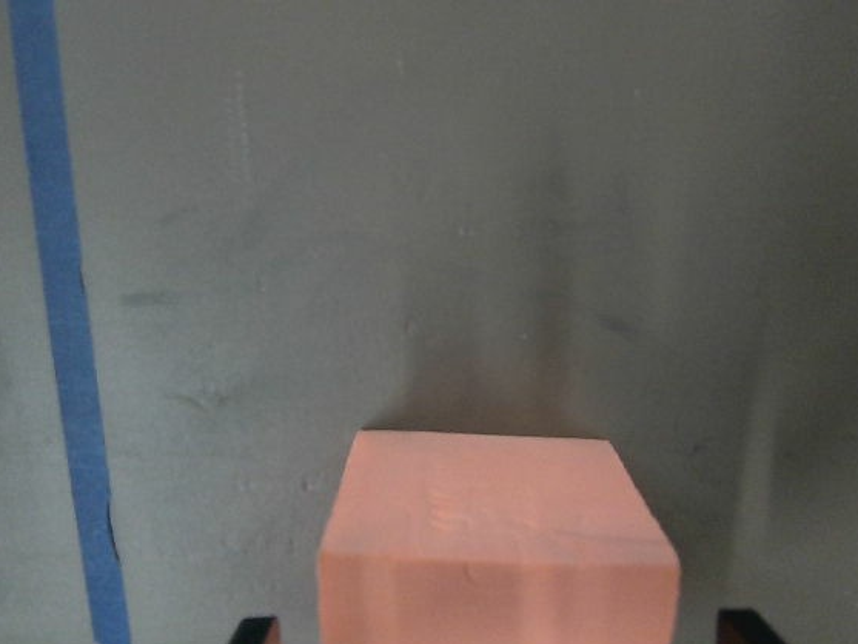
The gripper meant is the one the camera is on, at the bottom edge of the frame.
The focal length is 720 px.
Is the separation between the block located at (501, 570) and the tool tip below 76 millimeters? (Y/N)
Y
